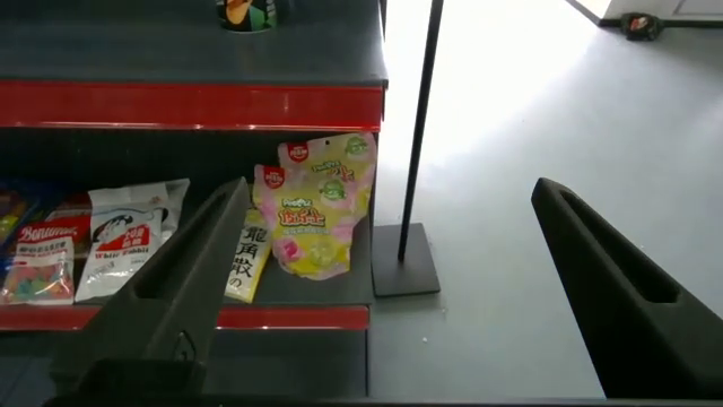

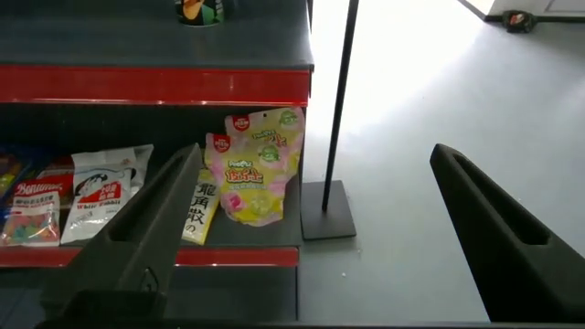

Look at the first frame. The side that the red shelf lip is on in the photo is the left.
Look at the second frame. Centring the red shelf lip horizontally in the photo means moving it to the right.
